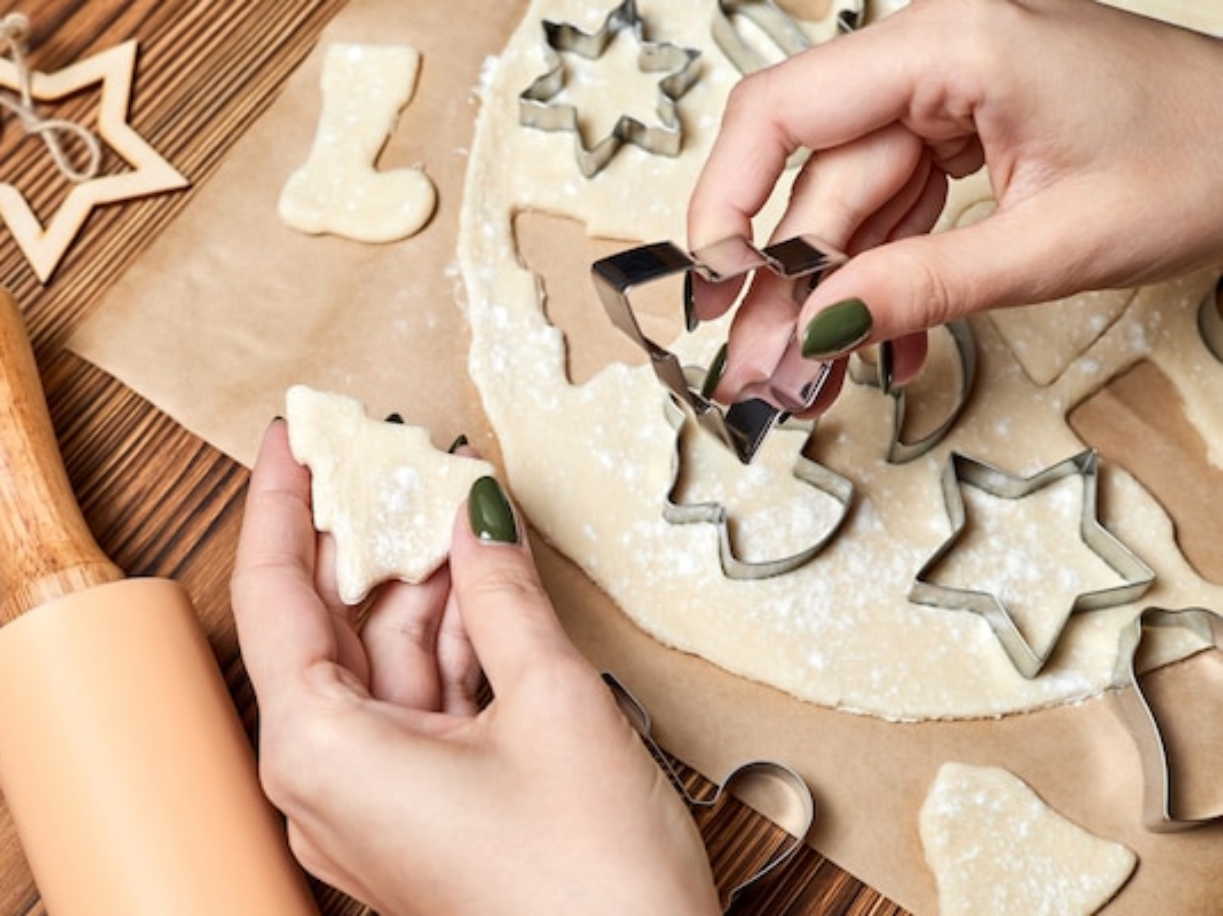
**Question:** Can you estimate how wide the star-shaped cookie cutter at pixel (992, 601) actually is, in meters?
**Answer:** roughly 0.059m

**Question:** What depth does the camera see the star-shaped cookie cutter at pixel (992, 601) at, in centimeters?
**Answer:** roughly 58.2cm

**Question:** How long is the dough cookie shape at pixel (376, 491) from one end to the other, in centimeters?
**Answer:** roughly 6.1cm

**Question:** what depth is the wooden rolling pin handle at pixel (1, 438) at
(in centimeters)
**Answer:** roughly 58.6cm

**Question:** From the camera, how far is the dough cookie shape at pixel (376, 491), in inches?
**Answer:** roughly 22.3in

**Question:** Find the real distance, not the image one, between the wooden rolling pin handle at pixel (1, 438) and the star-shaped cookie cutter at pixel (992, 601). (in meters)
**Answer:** roughly 0.282m

